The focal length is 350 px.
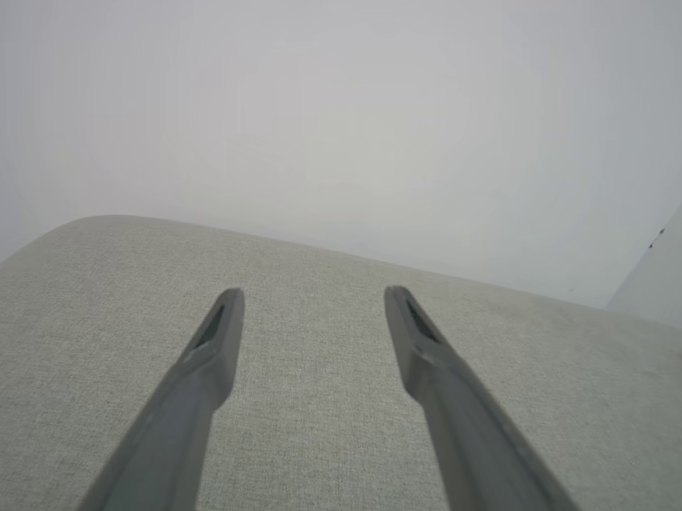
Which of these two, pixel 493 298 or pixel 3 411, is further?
pixel 493 298

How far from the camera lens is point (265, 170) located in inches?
24.73

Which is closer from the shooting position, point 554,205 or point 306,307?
point 306,307

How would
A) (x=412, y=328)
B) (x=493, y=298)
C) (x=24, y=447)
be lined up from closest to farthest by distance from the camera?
(x=412, y=328) → (x=24, y=447) → (x=493, y=298)

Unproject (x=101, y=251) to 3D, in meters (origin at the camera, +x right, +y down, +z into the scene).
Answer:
(-0.269, -0.004, 0.378)

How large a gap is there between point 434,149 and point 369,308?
374mm

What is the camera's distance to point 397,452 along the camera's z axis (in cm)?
25.1

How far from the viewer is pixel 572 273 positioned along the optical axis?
2.589ft

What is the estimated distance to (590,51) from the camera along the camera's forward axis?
0.57m

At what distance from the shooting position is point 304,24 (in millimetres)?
514

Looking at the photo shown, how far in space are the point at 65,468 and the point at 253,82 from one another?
54.3 cm

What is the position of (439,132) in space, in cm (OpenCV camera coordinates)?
(16.9, -21.3, 61.9)

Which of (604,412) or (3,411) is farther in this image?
(604,412)

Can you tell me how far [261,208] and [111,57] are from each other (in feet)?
1.11

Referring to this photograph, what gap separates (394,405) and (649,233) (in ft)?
2.54

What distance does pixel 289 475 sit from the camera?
221mm

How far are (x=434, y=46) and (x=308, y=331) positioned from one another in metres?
0.49

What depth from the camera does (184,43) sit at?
0.52 meters

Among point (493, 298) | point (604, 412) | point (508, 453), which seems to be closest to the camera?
point (508, 453)

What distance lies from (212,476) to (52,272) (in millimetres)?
269

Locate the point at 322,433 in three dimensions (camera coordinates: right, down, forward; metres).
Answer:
(-0.013, 0.124, 0.250)

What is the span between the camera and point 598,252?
0.77 meters

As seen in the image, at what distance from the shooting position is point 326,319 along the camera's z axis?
0.35 meters
